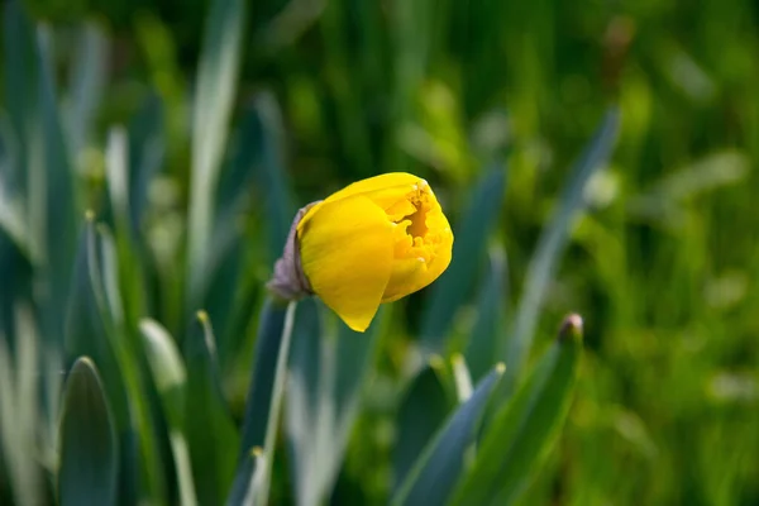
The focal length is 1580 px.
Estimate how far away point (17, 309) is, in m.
0.616
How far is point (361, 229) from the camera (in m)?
0.427
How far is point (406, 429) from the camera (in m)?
0.572
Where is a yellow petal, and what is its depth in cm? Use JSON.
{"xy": [348, 257], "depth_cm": 42.8}
